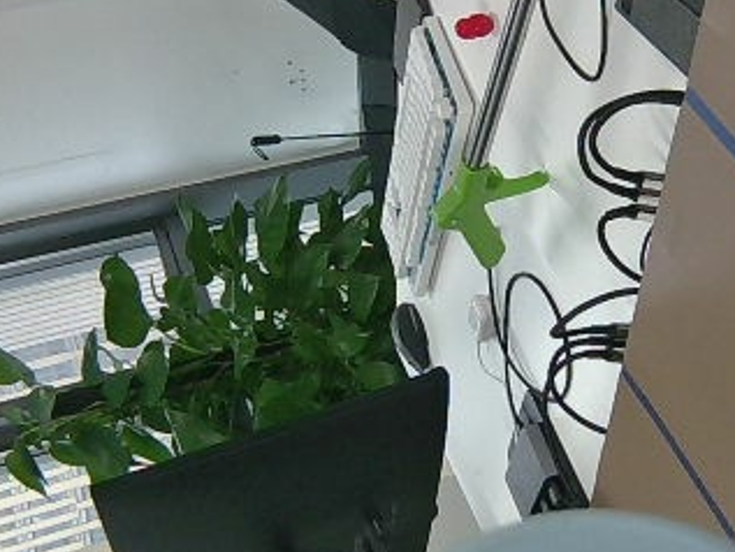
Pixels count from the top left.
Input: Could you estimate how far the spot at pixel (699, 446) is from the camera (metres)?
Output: 0.67m
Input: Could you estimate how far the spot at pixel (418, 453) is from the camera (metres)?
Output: 1.05m
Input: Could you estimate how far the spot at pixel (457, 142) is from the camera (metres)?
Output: 1.16m
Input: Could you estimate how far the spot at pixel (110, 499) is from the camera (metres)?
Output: 0.92m
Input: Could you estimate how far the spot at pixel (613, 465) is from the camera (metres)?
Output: 0.82m
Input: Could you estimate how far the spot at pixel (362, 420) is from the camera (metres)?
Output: 0.98m
